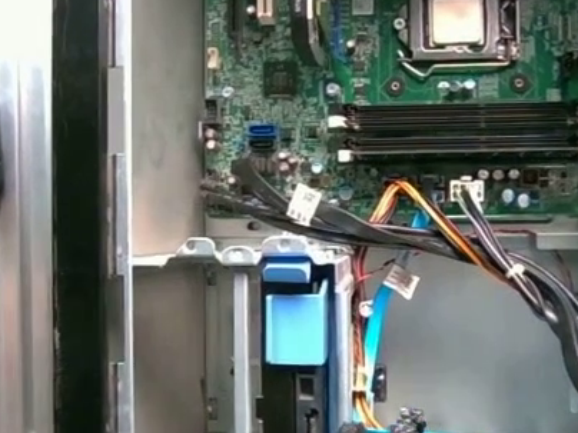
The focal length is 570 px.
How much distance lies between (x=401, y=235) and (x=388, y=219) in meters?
0.024

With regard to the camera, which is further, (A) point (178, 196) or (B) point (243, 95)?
(B) point (243, 95)

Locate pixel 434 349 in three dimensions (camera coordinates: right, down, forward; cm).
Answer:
(9.4, 8.6, 35.6)

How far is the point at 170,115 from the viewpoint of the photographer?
31.4 cm

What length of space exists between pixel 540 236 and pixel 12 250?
1.148 ft

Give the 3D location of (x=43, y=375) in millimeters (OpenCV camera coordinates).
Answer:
(-167, 109, 401)

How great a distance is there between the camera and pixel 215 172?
356mm

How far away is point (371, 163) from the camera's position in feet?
1.131

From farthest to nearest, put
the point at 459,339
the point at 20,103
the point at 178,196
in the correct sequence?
the point at 20,103 > the point at 459,339 > the point at 178,196

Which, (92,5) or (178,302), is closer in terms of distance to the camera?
(92,5)

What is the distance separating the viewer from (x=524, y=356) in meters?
0.345

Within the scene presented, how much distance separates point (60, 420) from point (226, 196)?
0.144 meters

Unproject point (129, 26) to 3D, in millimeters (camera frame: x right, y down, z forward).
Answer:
(-58, -70, 214)

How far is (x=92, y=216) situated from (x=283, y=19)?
20.7 cm

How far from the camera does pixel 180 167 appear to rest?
1.072 feet

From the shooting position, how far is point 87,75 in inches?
8.23

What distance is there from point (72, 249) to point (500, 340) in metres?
0.262

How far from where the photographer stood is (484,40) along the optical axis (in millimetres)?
332

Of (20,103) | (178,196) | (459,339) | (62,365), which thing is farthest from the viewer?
(20,103)

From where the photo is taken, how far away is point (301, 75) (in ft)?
1.166

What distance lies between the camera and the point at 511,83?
1.091 ft

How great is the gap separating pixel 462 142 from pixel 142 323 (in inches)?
8.01
